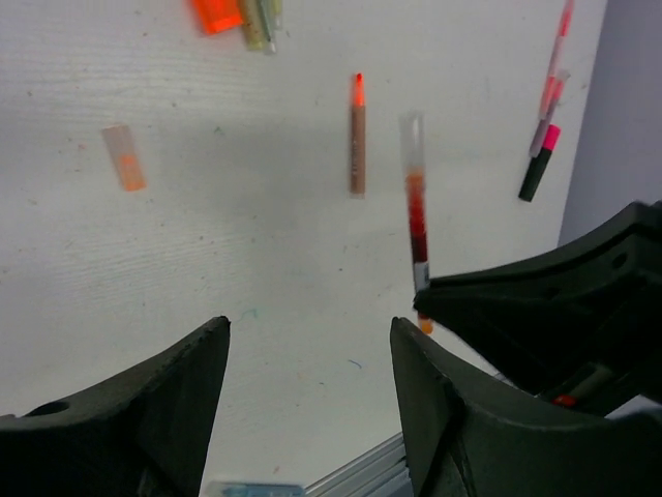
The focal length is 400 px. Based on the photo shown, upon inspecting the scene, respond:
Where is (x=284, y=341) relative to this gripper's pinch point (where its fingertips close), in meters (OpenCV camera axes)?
(-0.040, 0.057, 0.219)

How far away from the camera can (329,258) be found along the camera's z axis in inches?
14.75

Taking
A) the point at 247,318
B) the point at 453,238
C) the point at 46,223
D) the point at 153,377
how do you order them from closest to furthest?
1. the point at 153,377
2. the point at 46,223
3. the point at 247,318
4. the point at 453,238

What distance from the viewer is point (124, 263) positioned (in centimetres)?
26.6

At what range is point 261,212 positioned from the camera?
31.9 cm

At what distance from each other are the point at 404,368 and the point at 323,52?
0.900ft

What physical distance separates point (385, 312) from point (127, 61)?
327 mm

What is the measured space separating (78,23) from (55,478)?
0.820ft

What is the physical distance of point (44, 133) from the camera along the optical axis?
222 mm

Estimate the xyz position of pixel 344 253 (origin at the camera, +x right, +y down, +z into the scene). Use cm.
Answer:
(0.7, 0.1, 38.5)

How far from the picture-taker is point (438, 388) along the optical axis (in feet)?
0.282

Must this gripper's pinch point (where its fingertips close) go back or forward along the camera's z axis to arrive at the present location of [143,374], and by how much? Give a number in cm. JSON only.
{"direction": "back", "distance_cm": 5.8}

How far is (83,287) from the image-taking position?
0.835 ft

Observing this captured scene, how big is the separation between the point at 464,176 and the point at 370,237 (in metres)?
0.152

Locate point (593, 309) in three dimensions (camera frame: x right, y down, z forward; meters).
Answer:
(0.109, 0.024, 0.170)

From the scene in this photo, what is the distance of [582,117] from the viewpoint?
61.2cm

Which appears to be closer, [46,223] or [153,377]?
[153,377]

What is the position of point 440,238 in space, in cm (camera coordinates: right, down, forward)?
(12.0, -1.5, 47.1)

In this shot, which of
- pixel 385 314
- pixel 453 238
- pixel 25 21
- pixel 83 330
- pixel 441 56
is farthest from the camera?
pixel 453 238

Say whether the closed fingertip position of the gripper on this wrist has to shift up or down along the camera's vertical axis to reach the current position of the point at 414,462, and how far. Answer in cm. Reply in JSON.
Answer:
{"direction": "down", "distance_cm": 3.3}

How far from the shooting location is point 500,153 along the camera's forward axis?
501 mm

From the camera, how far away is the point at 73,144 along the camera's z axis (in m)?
0.232

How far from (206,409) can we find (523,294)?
0.152 meters

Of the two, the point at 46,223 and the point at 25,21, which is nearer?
the point at 25,21

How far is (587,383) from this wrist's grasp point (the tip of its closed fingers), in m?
0.132

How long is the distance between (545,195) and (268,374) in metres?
0.484
